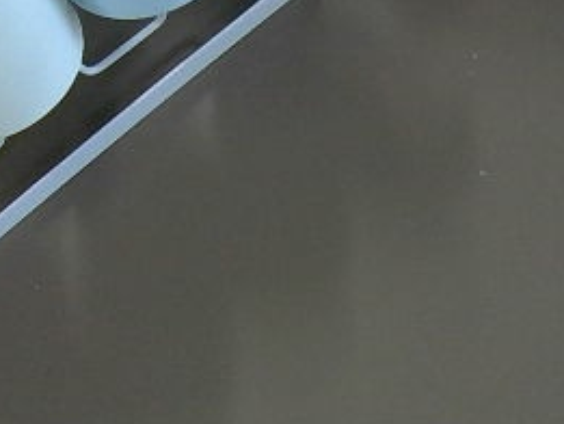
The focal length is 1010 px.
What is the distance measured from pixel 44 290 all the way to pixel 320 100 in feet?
0.47

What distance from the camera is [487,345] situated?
0.40 meters

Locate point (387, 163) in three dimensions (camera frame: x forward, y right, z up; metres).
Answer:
(0.431, 0.045, 0.021)

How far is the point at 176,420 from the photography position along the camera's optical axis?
41.7 centimetres

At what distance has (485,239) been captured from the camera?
0.41 meters

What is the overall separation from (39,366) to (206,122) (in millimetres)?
124

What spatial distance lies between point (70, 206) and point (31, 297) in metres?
0.04

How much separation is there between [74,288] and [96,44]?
10.7 centimetres

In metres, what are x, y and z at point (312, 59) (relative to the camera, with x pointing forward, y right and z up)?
(0.449, 0.014, 0.066)

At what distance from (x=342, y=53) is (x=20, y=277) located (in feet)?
0.55

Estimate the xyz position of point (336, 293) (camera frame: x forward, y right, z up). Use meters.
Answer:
(0.420, 0.022, -0.034)

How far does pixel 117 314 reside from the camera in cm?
43.3

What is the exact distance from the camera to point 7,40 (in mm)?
343

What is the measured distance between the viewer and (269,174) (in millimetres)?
438

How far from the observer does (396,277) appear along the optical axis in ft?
1.37

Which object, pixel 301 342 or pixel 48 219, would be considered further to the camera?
pixel 48 219

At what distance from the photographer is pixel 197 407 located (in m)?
0.42

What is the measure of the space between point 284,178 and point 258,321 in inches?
2.45

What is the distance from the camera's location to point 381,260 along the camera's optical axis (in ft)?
1.38
